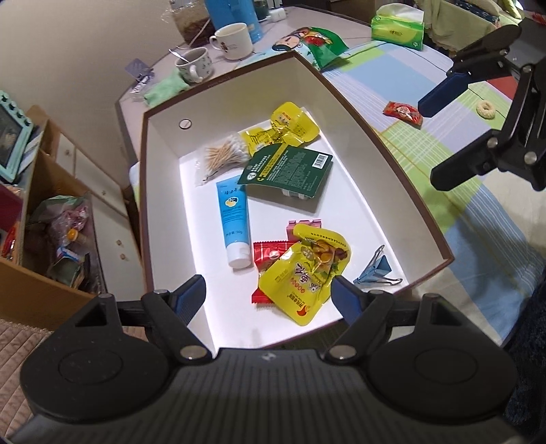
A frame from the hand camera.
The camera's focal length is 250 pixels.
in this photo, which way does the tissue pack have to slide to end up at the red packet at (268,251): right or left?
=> left
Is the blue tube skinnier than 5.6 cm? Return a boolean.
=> true
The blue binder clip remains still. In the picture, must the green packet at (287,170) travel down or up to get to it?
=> down
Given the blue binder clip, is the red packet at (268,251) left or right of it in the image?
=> left
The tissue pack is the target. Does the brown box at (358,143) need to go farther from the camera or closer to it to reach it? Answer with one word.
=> farther
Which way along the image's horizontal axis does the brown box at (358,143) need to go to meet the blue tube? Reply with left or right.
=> left
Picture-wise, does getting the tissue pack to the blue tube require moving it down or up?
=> down
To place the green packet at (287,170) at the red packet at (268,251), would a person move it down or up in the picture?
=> down
